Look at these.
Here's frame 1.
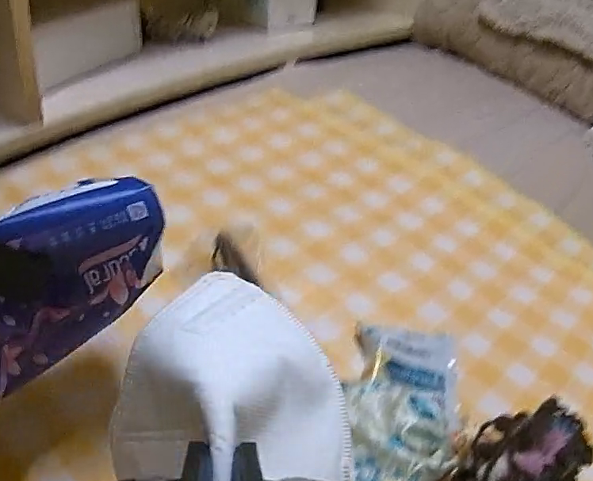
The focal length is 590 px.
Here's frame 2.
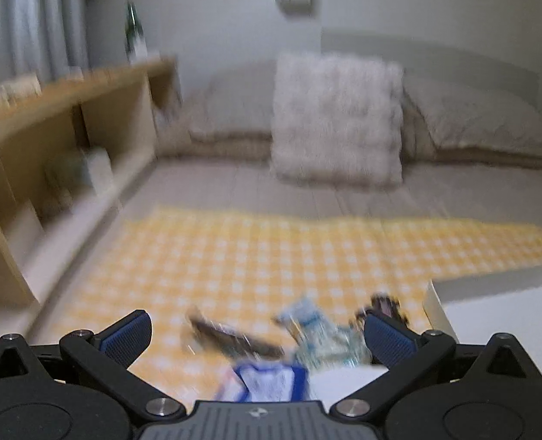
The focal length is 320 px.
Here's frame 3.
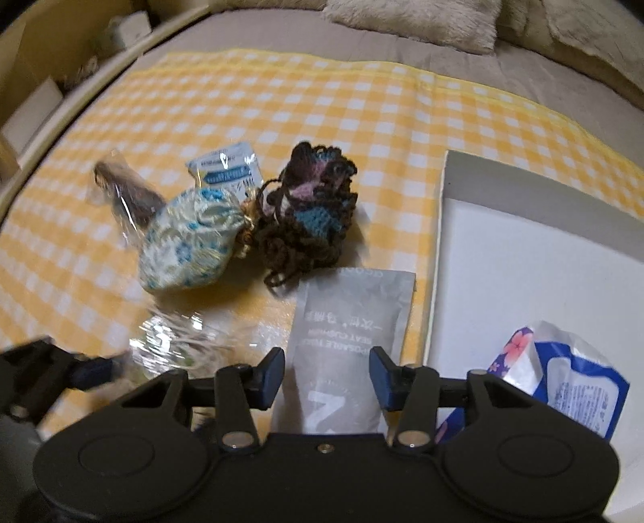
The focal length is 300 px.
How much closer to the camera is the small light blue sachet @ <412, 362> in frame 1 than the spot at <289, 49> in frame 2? 76.9 cm
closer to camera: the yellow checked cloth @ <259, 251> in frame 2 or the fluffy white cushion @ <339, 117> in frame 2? the yellow checked cloth
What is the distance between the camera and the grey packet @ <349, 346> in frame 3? roughly 16.8 cm
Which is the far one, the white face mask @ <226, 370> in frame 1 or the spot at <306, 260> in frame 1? the spot at <306, 260> in frame 1
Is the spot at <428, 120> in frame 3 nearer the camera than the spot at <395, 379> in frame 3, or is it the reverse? the spot at <395, 379> in frame 3
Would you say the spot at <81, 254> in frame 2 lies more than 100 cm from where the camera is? no
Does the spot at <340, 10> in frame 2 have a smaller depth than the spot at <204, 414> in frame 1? no
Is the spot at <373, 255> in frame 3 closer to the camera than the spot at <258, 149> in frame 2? yes
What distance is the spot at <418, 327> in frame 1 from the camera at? roughly 40.5 cm
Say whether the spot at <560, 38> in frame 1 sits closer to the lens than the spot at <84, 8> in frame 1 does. no
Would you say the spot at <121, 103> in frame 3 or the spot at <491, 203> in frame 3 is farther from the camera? the spot at <121, 103> in frame 3
